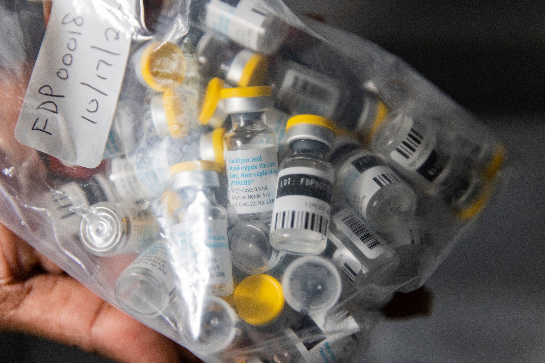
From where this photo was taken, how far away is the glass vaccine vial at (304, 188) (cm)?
11.9
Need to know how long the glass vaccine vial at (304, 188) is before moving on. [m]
0.037
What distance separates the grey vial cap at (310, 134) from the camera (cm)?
12.6
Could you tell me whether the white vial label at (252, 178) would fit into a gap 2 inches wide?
Yes.
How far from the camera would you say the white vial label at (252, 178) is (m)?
0.126
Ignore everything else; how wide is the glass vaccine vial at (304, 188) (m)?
0.015
